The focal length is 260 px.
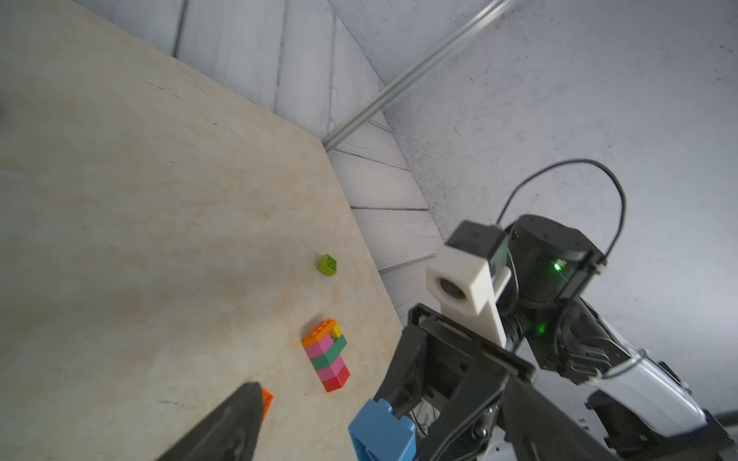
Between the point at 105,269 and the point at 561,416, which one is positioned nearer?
the point at 561,416

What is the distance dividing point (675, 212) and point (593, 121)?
256mm

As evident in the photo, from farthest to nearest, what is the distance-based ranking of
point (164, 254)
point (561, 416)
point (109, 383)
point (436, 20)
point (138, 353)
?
1. point (436, 20)
2. point (164, 254)
3. point (138, 353)
4. point (109, 383)
5. point (561, 416)

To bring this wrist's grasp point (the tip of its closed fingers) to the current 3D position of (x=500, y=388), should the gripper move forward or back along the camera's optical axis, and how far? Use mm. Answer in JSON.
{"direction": "forward", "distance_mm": 57}

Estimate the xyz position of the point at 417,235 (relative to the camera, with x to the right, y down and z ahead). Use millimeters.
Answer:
(119, -24, 767)

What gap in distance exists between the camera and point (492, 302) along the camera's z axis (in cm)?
14.3

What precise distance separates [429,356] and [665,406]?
0.310 meters

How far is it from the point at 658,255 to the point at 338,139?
2.785 feet

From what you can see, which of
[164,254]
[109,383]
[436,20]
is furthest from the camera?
[436,20]

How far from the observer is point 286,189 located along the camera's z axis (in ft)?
1.826

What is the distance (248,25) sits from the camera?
477 millimetres

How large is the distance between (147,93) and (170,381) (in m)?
0.361

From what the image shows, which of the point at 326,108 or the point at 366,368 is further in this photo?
the point at 326,108

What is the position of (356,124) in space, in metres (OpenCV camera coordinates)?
(-0.063, -0.341, 0.783)

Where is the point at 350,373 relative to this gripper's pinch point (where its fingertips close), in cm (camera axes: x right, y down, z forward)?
(-5.2, 17.7, 39.3)

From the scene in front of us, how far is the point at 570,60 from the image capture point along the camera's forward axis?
628 millimetres

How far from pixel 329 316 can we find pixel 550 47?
0.802 metres

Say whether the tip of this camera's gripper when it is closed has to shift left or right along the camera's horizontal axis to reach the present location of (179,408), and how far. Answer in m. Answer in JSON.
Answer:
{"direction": "left", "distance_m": 0.192}

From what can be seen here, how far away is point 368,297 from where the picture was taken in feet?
2.225

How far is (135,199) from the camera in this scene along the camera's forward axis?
291 millimetres

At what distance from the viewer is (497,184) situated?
71.3 cm

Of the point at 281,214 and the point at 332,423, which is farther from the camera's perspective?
the point at 281,214

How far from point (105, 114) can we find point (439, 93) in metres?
0.728

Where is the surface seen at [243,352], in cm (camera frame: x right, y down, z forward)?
(-17.0, 12.8, 32.6)

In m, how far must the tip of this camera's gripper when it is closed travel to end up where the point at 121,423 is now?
0.257

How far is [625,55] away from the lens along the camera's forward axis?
0.585 meters

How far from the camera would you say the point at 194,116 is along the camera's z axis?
415 millimetres
